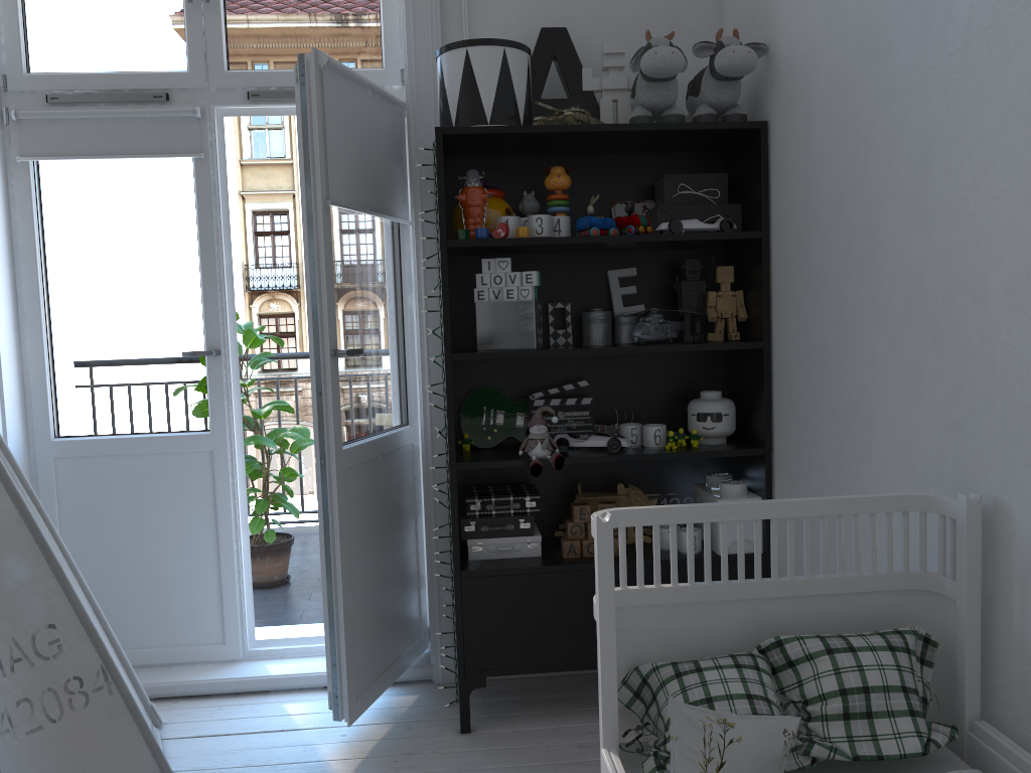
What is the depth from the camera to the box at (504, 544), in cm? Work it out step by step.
Edges: (467, 544), (541, 540)
True size parallel to the image plane ~ 22.3 cm
Apparent size = sqrt((541 - 467)**2 + (544 - 540)**2) = 74 px
Focal length ~ 890 px
Distance from the camera = focal length * true size / apparent size = 890 * 22.3 / 74 = 268.2 cm
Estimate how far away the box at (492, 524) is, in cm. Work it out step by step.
Edges: (459, 526), (534, 522)
True size parallel to the image plane ~ 22.3 cm
Apparent size = sqrt((534 - 459)**2 + (526 - 522)**2) = 75 px
Distance from the camera = focal length * true size / apparent size = 890 * 22.3 / 75 = 264.6 cm
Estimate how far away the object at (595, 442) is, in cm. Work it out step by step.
Edges: (556, 443), (627, 444)
True size parallel to the image plane ~ 20.8 cm
Apparent size = sqrt((627 - 556)**2 + (444 - 443)**2) = 71 px
Distance from the camera = focal length * true size / apparent size = 890 * 20.8 / 71 = 260.7 cm
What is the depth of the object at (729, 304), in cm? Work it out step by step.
Edges: (728, 265), (730, 341)
True size parallel to the image plane ~ 22.3 cm
Apparent size = sqrt((730 - 728)**2 + (341 - 265)**2) = 76 px
Distance from the camera = focal length * true size / apparent size = 890 * 22.3 / 76 = 261.1 cm
